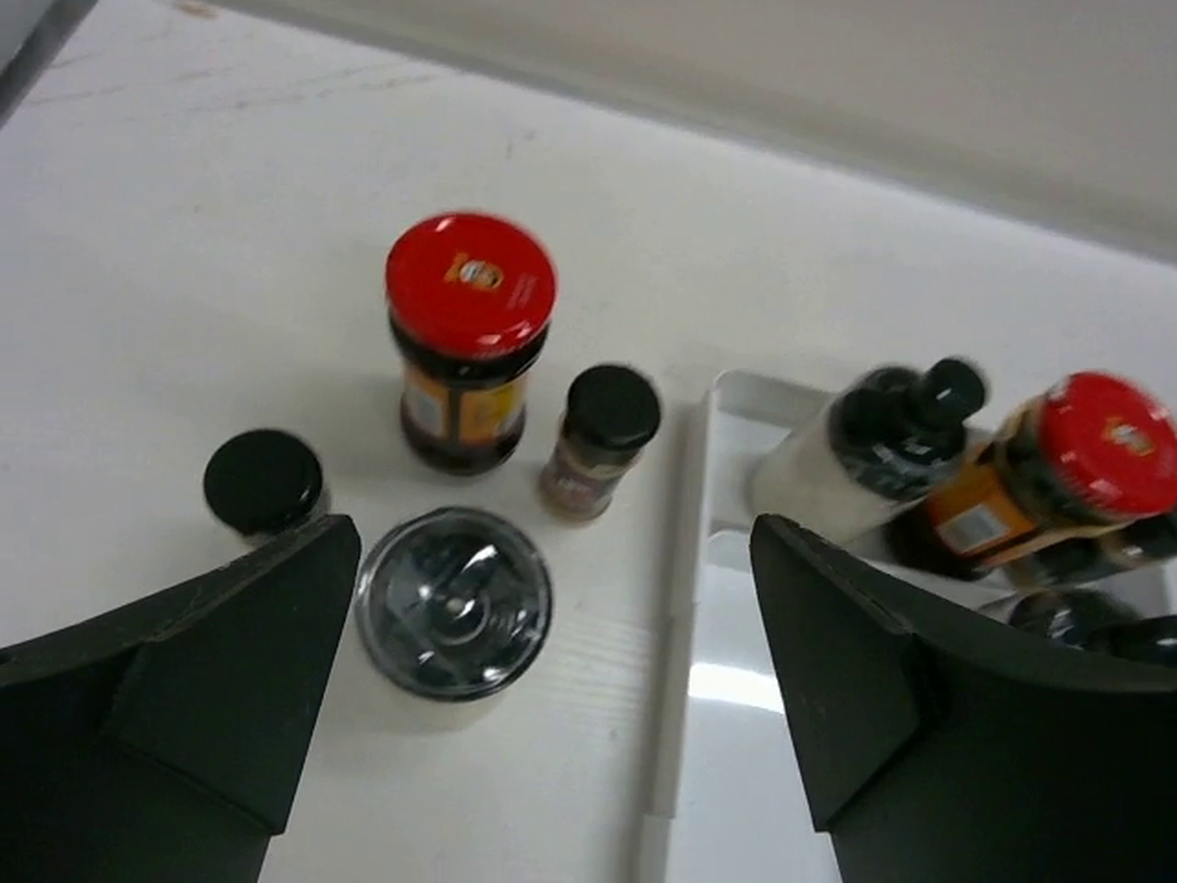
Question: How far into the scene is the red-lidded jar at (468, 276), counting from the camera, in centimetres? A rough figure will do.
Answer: 27 centimeters.

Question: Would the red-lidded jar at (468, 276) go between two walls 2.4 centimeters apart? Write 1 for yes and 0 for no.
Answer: 0

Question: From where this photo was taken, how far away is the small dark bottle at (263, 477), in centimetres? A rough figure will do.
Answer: 26 centimeters, roughly.

